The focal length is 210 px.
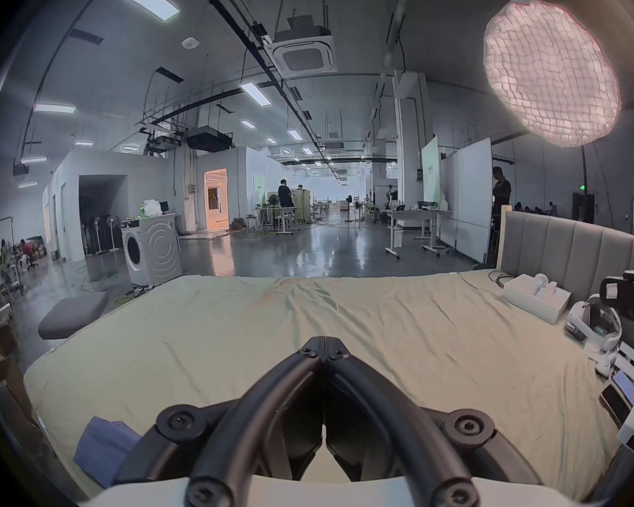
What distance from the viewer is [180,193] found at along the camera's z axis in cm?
615.6

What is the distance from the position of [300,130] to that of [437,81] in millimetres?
5239

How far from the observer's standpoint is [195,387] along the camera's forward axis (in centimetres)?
35.9

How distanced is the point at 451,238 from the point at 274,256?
10.818 feet

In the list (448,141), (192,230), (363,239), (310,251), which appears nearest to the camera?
(310,251)

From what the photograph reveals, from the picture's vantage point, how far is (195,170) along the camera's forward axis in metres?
6.645

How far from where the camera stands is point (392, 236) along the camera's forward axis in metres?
3.616

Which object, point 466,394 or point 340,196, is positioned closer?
point 466,394

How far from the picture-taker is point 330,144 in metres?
6.897

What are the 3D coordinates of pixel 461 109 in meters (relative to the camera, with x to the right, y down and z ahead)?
(4.765, -4.858, 4.718)

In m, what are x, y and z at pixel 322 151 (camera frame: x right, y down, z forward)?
(0.174, -3.712, 7.014)

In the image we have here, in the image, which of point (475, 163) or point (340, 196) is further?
point (340, 196)

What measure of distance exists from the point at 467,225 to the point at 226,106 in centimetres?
761.3

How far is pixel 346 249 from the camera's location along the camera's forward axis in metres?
3.829

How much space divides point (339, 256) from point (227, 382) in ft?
9.907

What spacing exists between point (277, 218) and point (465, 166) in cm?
517.5

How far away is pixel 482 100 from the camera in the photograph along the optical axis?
437.5 centimetres

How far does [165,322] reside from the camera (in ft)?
2.014

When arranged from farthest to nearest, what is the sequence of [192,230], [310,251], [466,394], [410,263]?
1. [192,230]
2. [310,251]
3. [410,263]
4. [466,394]

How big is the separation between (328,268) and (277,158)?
20.045ft

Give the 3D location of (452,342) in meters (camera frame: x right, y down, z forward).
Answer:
(0.376, 0.254, 0.470)

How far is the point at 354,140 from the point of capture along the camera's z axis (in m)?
7.059

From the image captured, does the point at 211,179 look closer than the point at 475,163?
No
